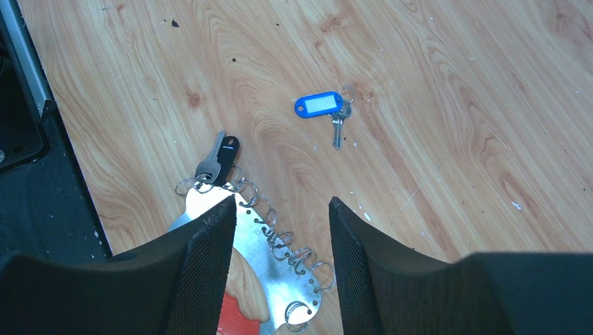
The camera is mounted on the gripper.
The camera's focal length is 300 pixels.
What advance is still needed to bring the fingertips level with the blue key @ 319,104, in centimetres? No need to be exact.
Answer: 16 centimetres.
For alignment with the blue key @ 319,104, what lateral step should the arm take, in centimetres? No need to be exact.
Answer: Something like 3 centimetres to the right.
